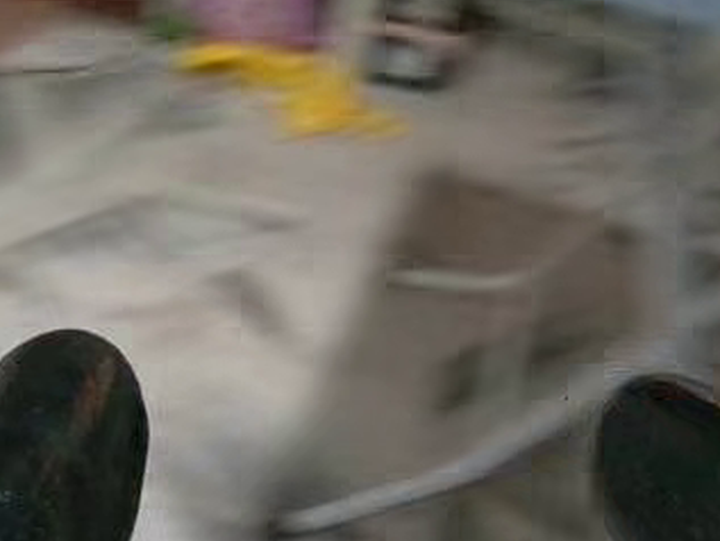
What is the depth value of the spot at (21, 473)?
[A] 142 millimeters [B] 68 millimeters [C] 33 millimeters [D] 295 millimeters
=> [B] 68 millimeters
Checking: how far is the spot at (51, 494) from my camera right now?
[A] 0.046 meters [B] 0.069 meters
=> [B] 0.069 meters
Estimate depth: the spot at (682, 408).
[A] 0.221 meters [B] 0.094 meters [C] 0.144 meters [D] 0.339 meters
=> [B] 0.094 meters
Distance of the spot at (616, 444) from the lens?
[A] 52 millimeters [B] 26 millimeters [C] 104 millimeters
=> [C] 104 millimeters
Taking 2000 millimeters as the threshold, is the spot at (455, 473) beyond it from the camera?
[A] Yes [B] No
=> [B] No
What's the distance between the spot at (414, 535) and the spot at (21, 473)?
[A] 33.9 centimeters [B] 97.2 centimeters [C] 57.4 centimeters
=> [B] 97.2 centimeters
